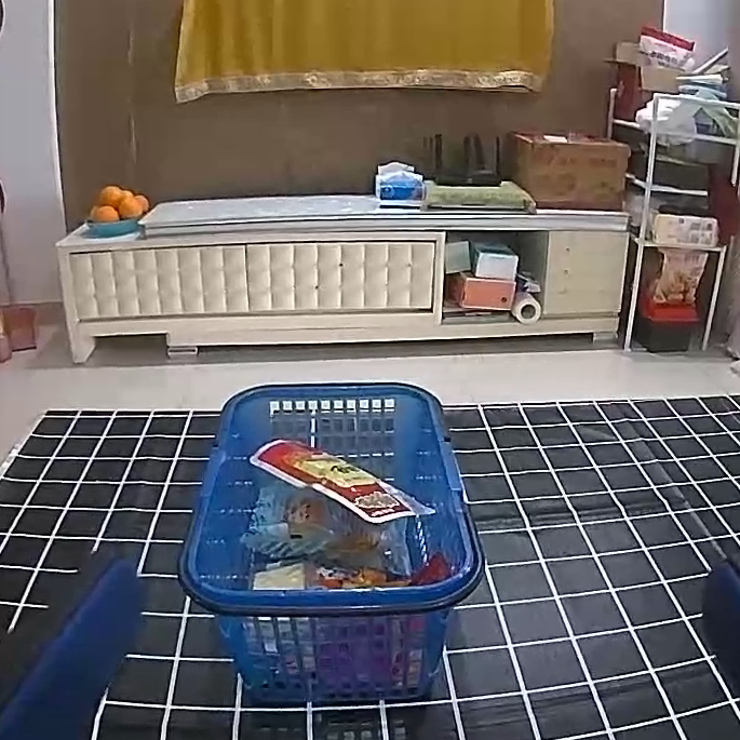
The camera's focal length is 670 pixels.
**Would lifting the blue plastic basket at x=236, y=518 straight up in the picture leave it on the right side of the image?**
No.

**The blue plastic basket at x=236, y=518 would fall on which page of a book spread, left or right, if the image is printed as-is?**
Left.

